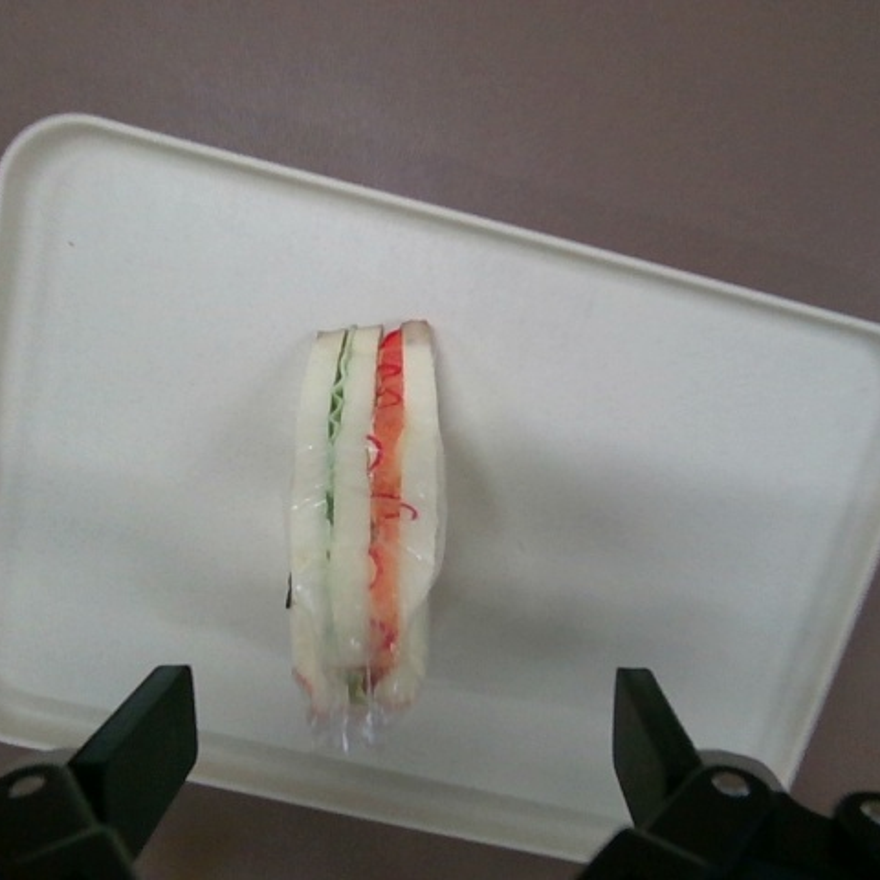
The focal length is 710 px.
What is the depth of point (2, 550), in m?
0.306
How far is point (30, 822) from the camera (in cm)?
9.6
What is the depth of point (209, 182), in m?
0.278
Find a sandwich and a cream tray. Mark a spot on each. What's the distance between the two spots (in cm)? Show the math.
Sandwich: pixel (367, 519), depth ≈ 23.2 cm
Cream tray: pixel (642, 477), depth ≈ 30.4 cm
Gap in the image plane ≈ 10.8 cm
Depth gap = 30.4 - 23.2 = 7.2 cm
Straight-line distance = √(gap in the image plane² + depth gap²) = √(10.8² + 7.2²) = 13.0 cm
